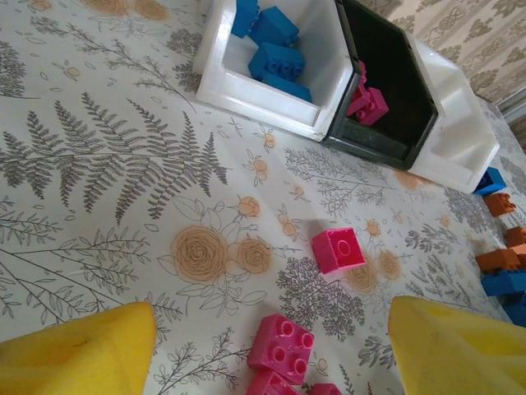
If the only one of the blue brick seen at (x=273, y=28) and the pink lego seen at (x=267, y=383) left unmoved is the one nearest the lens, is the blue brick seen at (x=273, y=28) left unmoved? no
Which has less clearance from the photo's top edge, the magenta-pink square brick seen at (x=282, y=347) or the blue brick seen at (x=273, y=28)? the blue brick
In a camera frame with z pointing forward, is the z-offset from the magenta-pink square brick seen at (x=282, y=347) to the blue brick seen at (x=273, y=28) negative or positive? positive
